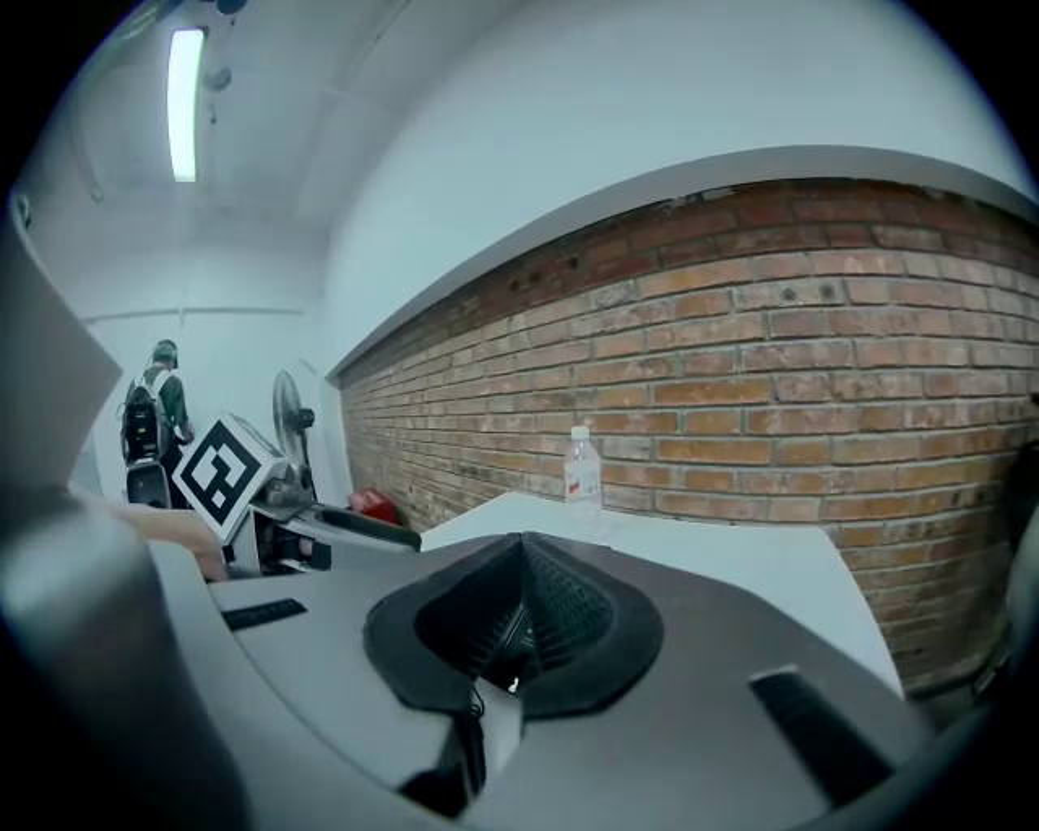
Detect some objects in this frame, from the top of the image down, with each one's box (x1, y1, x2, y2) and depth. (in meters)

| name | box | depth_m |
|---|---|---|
| clear plastic bottle | [565, 425, 602, 539] | 0.423 |
| red bag | [347, 489, 401, 526] | 1.249 |

